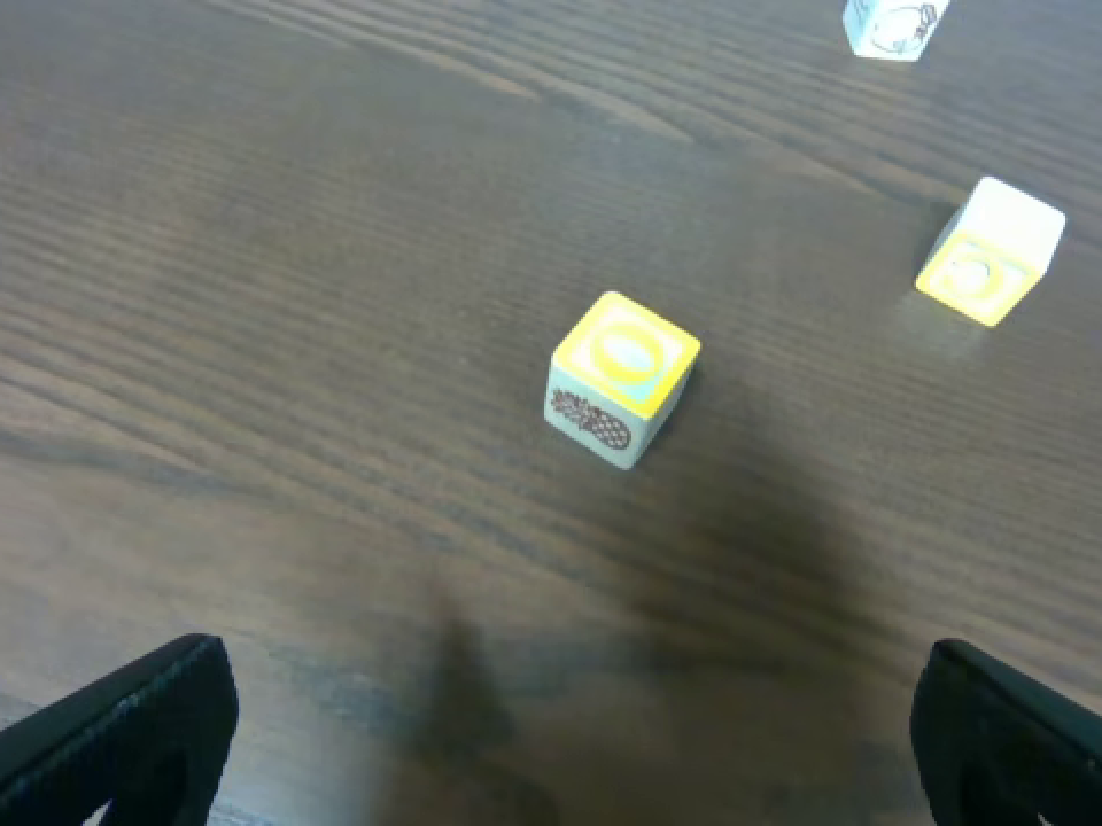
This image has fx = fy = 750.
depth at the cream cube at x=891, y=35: 31 centimetres
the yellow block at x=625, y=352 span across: 3 centimetres
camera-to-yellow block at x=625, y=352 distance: 19 centimetres
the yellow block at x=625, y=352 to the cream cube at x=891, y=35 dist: 23 centimetres
